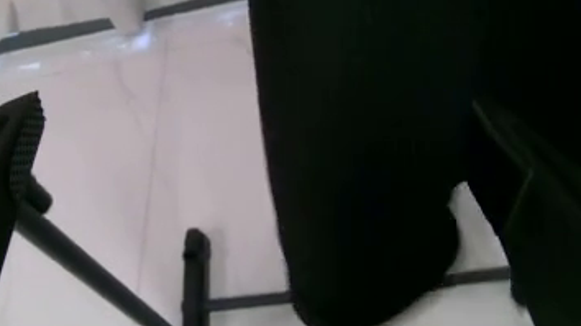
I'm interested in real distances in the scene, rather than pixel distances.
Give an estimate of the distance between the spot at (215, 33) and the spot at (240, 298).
61.9 cm
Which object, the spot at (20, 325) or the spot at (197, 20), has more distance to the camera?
the spot at (197, 20)
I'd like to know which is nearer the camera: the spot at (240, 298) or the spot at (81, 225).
the spot at (240, 298)
